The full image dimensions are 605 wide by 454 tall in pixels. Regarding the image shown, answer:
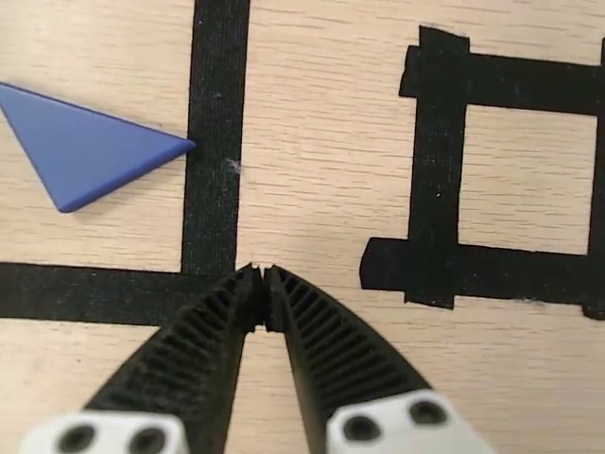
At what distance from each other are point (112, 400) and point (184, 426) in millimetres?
16

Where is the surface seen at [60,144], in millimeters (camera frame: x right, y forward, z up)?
(-75, 135, 24)

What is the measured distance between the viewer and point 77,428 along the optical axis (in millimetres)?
73

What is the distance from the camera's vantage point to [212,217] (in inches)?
5.82

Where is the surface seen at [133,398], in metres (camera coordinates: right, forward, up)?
(-0.030, 0.080, -0.033)

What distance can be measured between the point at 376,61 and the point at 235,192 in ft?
0.22

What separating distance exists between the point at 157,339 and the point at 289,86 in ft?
0.31

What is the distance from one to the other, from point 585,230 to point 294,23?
0.426 ft

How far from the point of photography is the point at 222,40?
148 mm

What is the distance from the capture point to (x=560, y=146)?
0.16m

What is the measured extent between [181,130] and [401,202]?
0.266 ft

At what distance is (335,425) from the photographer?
7.5cm

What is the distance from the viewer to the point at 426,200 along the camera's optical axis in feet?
0.51

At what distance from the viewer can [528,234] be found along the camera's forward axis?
15.7 cm

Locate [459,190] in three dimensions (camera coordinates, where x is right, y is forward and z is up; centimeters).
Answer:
(5.9, 15.5, 1.1)

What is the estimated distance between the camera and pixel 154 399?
8.1 cm

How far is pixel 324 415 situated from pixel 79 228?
0.349 feet

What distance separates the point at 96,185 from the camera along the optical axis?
0.14 metres
